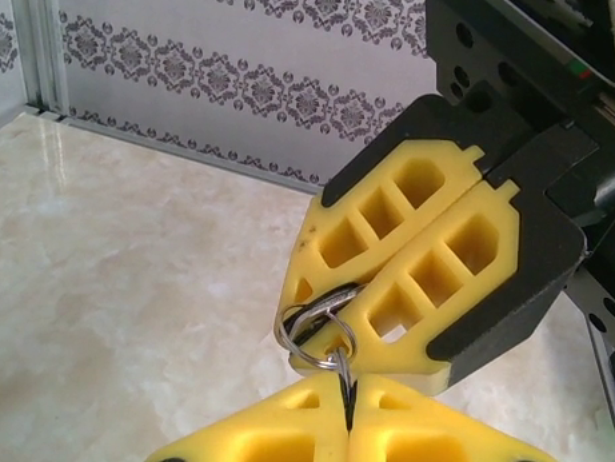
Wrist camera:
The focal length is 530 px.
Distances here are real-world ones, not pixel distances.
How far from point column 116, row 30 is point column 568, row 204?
691 mm
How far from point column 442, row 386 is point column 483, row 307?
24 mm
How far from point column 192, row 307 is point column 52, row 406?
133 mm
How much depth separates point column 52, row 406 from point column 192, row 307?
89 mm
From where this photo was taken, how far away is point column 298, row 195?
637 mm
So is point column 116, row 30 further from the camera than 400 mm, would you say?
yes
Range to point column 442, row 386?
117 mm
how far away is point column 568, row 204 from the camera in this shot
101 mm
